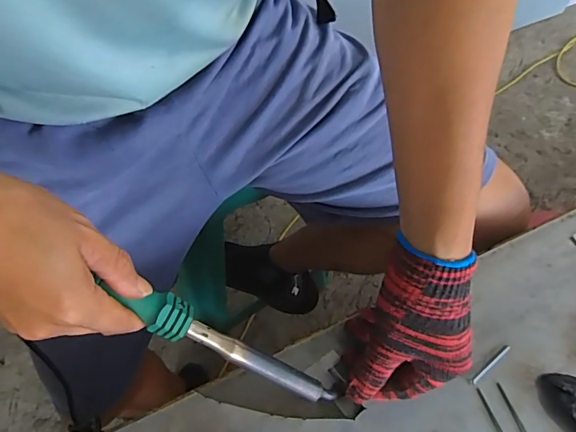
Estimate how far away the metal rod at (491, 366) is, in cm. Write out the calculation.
Edges: (470, 384), (509, 345)
Physical size ≈ 4.8 cm
Size in pixels = √((509 − 470)² + (384 − 345)²) = 55 px
Focal length ≈ 450 px
Distance from the camera = focal length × physical size / size in pixels = 450 × 4.8 / 55 = 39.3 cm
